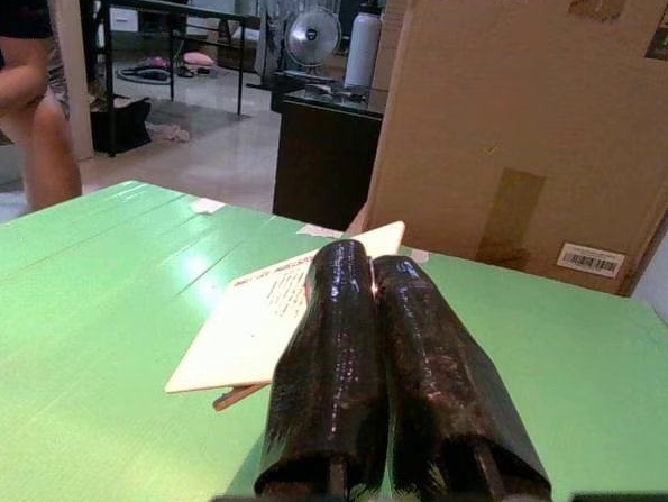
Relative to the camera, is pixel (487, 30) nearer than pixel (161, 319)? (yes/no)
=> No.
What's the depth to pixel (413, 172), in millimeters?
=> 522
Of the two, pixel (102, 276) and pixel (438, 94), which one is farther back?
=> pixel (438, 94)
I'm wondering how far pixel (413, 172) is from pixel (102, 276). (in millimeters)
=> 337
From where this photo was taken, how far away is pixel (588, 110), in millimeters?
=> 458
